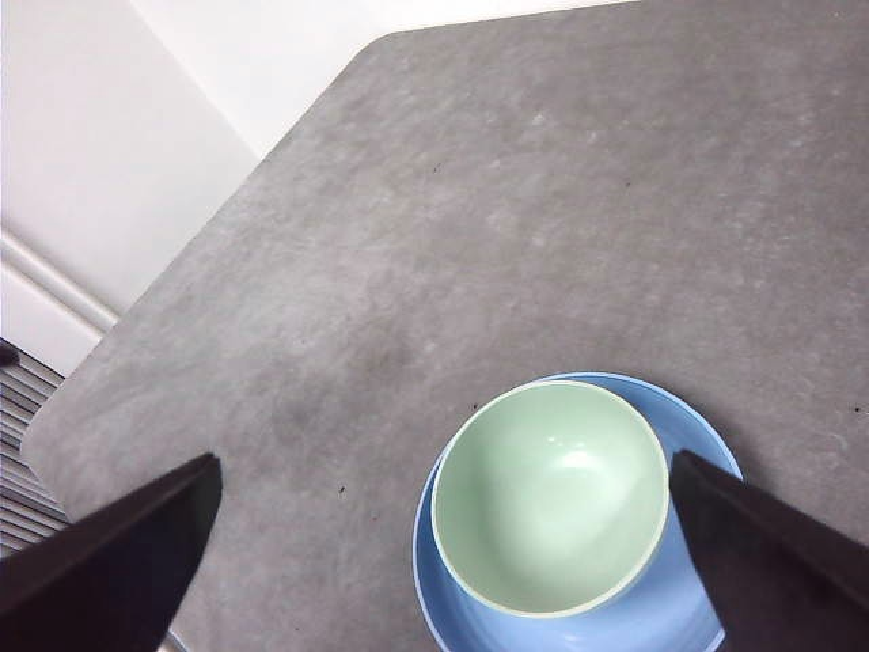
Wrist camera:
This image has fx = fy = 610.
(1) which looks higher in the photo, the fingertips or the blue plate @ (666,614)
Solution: The fingertips.
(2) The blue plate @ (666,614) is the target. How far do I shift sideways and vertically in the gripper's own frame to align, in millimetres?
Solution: Right by 116 mm, down by 190 mm.
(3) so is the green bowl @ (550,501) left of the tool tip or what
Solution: No.
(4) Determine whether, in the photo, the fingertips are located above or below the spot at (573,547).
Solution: Above.
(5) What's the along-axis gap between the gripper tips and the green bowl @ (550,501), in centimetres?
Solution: About 21.5 cm.
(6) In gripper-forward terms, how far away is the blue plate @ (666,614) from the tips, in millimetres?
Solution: About 144 mm.
